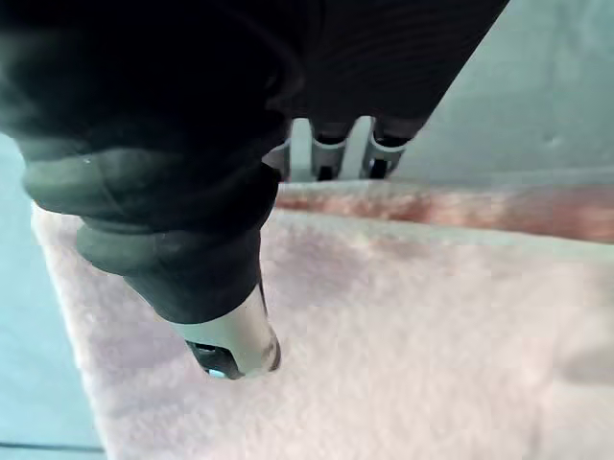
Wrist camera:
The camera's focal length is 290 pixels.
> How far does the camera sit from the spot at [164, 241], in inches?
2.3 inches
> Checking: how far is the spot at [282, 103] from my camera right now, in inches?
2.5 inches
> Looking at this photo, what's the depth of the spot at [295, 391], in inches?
6.9 inches
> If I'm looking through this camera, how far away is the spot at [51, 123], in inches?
1.7 inches
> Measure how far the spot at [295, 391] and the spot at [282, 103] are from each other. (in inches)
6.5 inches
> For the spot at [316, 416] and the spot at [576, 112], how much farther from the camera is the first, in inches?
1.5 inches
